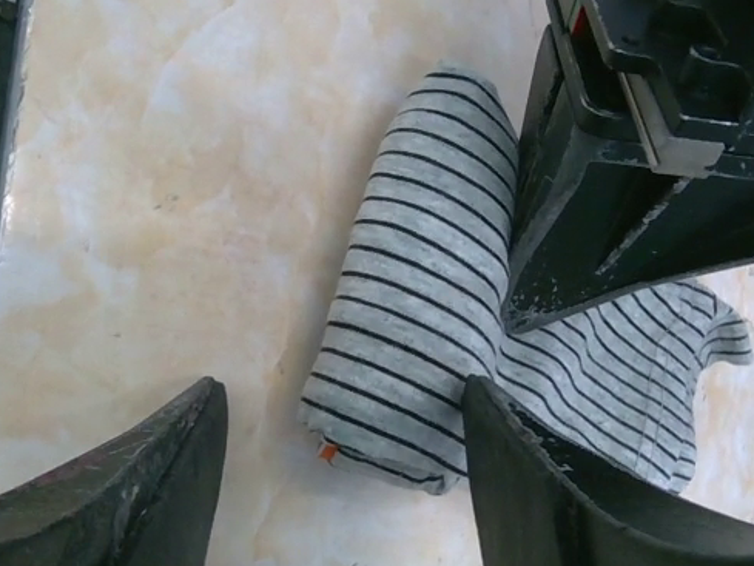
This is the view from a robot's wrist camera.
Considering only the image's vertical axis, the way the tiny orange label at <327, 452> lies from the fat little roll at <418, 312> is down.
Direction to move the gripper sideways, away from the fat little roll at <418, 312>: left.
